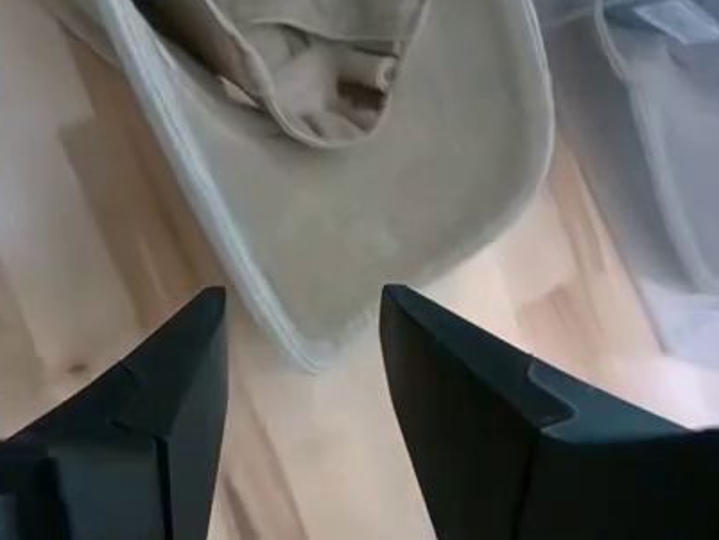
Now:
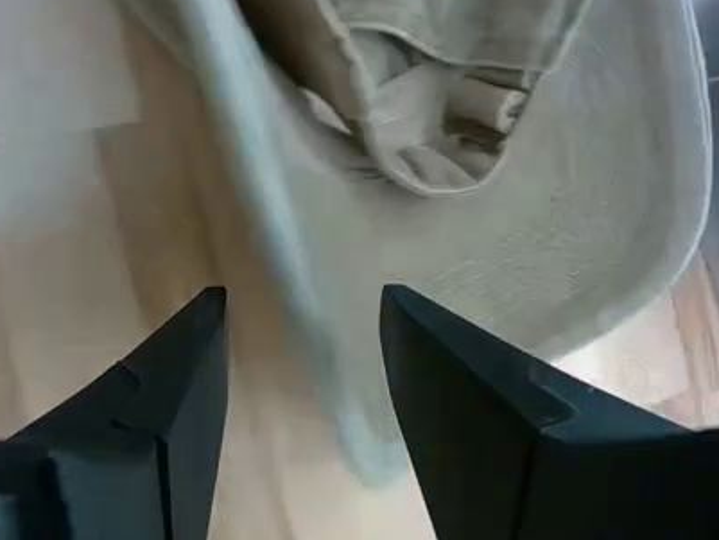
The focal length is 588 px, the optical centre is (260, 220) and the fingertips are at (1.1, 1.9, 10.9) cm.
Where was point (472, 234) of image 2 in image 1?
[369, 173]
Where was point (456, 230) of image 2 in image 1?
[356, 172]
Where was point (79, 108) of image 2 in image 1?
[44, 115]
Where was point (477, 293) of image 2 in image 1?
[382, 223]
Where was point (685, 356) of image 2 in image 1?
[570, 247]
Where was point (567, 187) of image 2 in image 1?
[444, 126]
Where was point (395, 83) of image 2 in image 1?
[297, 61]
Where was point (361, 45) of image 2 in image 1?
[259, 37]
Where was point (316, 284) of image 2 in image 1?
[245, 241]
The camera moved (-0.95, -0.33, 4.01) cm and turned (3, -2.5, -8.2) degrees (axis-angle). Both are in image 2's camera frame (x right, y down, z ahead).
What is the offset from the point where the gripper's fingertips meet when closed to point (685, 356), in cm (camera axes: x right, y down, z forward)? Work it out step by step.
In image 1: (570, 247)
Lens distortion: small
With the camera's turn undone = (570, 247) rotated by (-3, 2.5, 8.2) degrees = (596, 326)
Shift in x = 596 - 685 = -89 px
Pixels from centre = 596 - 260 = 336 px
Depth = (focal length * move right - pixels from centre * move ahead) / shift = (588 * (-0.95) - 336 * 4.01) / (-89) = (-558.6 - 1347.36) / (-89) = -1905.96 / (-89) = 21.4 cm
Right of the camera ~ 15.7 cm
Down from the camera ~ 5.0 cm
From the fingertips = (right, down, depth) - fingertips = (15.7, 5.0, 21.4) - (1.1, 1.9, 10.9) = (14.6, 3.1, 10.5) cm
If I closed now, would that point be between the fingertips? no
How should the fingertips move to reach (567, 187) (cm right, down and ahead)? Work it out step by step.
In image 1: (444, 126)
Lens distortion: small
With the camera's turn undone = (444, 126) rotated by (-3, 2.5, 8.2) degrees = (481, 185)
Shift in x = 481 - 567 = -86 px
Pixels from centre = 481 - 260 = 221 px
Depth = (focal length * move right - pixels from centre * move ahead) / shift = (588 * (-0.95) - 221 * 4.01) / (-86) = (-558.6 - 886.21) / (-86) = -1444.81 / (-86) = 16.8 cm
Right of the camera = (x - centre x) * depth / focal length = (567 - 260) * 16.8 / 588 = 8.8 cm
Down from the camera = (y - centre y) * depth / focal length = (187 - 220) * 16.8 / 588 = -0.9 cm
From the fingertips = (right, down, depth) - fingertips = (8.8, -0.9, 16.8) - (1.1, 1.9, 10.9) = (7.7, -2.8, 5.9) cm
If I closed now, would that point be between the fingertips? no
